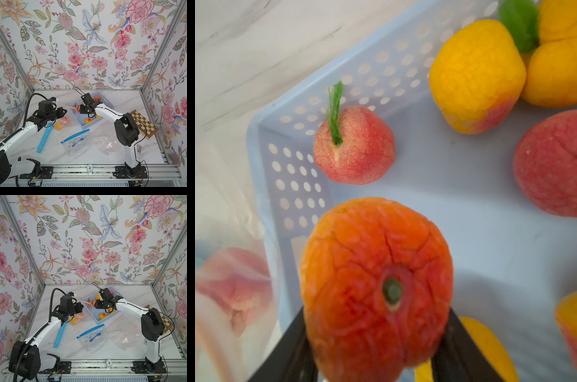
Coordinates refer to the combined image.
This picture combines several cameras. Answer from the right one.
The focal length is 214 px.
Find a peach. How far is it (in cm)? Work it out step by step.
Location: (376, 280)
Edge pixels: (301, 289), (452, 289)
Size in pixels = 452 − 301 = 151 px
Physical size ≈ 4.6 cm
Depth = focal length × physical size / size in pixels = 214 × 4.6 / 151 = 6.5 cm
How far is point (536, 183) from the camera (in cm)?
12.7
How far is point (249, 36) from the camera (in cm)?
29.6
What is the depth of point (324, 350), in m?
0.059
